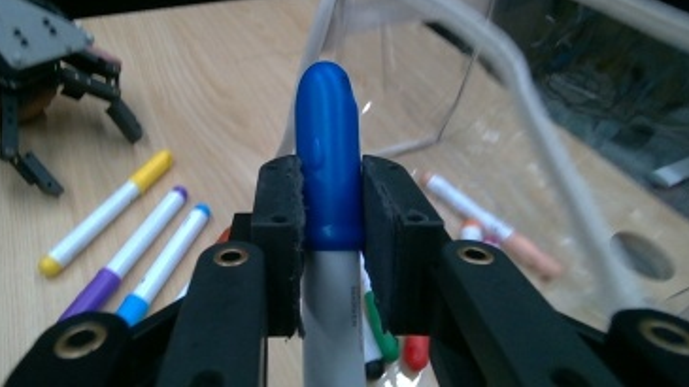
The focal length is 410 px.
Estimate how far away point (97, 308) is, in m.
0.27
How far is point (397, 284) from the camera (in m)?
0.08
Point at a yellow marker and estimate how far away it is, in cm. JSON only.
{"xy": [53, 263], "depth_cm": 28.1}
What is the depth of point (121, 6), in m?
1.02
